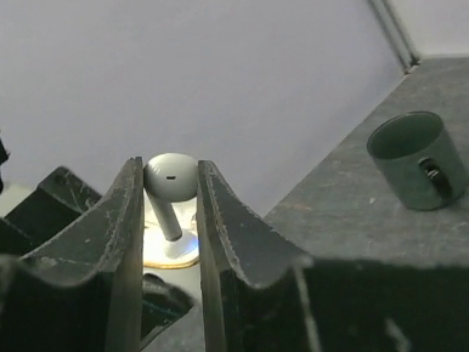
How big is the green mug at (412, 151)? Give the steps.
Physical size ≈ 11.8 cm
Edges: (395, 117), (440, 207)
Apparent size = sqrt((440 - 395)^2 + (207 - 117)^2) = 101 px
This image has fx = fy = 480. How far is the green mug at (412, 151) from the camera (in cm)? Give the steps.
Distance = focal length * physical size / apparent size = 480 * 11.8 / 101 = 56.1 cm
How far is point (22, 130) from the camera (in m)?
0.677
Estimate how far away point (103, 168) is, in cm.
72.6
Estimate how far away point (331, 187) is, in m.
0.707
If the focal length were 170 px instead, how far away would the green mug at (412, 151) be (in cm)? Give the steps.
Distance = focal length * physical size / apparent size = 170 * 11.8 / 101 = 19.9 cm
